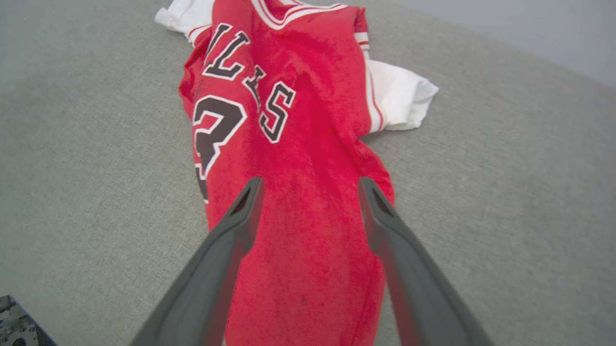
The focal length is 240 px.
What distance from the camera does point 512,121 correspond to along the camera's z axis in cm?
22.1

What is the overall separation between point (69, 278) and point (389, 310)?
0.251m

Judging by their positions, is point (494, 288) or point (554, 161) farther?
point (554, 161)

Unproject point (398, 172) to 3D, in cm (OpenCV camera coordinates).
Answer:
(7.7, 0.1, 19.7)

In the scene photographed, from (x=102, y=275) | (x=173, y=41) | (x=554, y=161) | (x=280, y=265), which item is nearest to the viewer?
(x=280, y=265)

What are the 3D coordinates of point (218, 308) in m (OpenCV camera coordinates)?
(-0.024, 0.037, 0.063)

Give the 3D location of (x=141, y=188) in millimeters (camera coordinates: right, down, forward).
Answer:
(-142, 15, 198)

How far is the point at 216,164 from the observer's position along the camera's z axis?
0.151 meters

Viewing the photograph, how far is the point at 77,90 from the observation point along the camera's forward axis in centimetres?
23.7

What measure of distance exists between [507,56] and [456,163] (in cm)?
17.7

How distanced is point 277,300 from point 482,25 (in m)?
0.539

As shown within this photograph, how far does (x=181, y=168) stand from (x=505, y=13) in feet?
1.772

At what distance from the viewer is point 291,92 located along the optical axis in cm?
22.3

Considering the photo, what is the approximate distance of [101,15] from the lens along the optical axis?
0.939ft

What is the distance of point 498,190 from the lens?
0.630 feet

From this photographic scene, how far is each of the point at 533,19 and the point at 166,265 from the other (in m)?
0.604

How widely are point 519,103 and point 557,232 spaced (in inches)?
5.12

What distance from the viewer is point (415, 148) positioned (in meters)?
0.206

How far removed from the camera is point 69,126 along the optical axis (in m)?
0.223

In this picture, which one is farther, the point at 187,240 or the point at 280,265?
the point at 187,240

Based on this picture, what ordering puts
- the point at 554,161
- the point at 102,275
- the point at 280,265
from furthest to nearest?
the point at 554,161 > the point at 102,275 > the point at 280,265

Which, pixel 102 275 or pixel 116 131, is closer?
pixel 102 275

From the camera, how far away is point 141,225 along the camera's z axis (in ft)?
0.620
